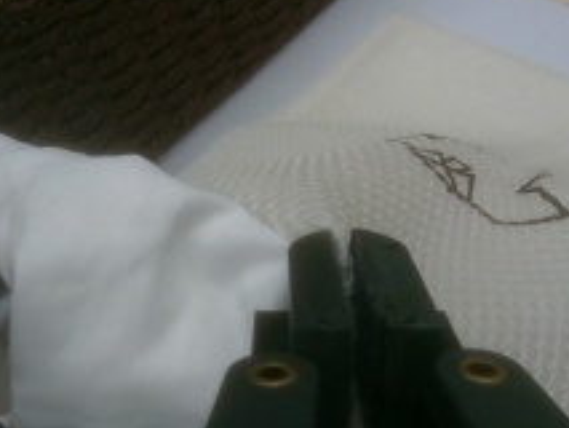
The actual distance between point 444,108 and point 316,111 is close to 70 millimeters.
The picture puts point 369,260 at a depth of 94 millimeters.
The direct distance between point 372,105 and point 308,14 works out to 81 millimeters.
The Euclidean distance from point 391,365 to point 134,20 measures 232 millimeters.
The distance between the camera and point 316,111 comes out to 327 millimeters.
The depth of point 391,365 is 76 millimeters.
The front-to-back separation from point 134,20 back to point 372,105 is 61 millimeters.
